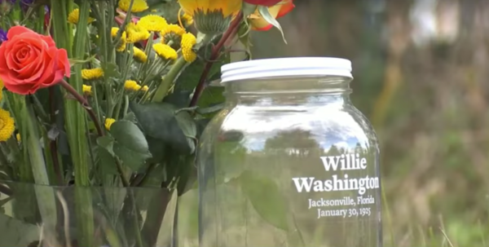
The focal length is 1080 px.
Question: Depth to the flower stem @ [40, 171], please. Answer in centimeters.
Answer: Roughly 95.0 centimeters

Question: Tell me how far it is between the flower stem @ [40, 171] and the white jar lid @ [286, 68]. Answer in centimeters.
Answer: Roughly 23.5 centimeters

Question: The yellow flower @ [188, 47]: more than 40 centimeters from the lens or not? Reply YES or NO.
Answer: YES

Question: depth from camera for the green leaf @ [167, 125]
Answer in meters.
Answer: Roughly 0.952 meters

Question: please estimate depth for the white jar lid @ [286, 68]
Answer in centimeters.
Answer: Roughly 93.3 centimeters

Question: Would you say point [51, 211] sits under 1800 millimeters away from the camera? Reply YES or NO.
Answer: YES

